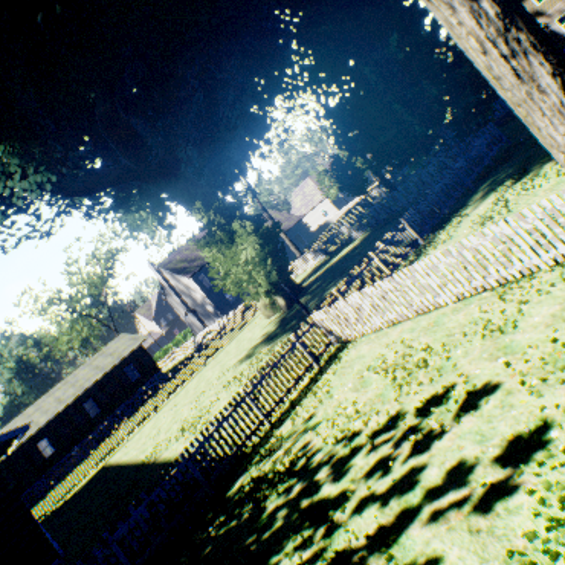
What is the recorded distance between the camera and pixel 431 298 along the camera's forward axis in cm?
1323

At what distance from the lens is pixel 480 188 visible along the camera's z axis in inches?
860

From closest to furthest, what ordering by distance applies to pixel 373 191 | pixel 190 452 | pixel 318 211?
pixel 190 452 < pixel 373 191 < pixel 318 211

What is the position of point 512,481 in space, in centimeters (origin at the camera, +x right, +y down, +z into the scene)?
(264, 227, 685)

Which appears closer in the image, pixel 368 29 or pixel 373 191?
pixel 368 29

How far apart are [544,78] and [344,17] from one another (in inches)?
1136

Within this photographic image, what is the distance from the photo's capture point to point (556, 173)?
16.0 meters

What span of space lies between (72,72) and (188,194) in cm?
1161

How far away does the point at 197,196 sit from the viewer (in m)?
32.6

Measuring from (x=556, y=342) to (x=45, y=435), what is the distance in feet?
150

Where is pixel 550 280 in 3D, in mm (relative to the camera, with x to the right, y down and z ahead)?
(5031, -180, 10497)

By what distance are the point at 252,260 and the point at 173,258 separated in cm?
4682

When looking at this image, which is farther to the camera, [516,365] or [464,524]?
[516,365]

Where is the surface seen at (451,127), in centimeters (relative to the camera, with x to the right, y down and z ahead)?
(1043, -1001, 3175)

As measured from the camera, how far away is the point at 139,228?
3834cm

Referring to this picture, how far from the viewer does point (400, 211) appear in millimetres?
34382

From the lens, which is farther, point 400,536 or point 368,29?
point 368,29

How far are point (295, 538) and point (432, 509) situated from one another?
2740mm

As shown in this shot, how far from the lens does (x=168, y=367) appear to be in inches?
2475

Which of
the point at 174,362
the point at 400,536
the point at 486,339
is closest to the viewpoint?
the point at 400,536

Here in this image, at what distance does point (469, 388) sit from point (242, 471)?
6.75m

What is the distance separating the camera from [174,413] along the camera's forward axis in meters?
29.0

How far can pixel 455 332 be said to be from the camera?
11.5m
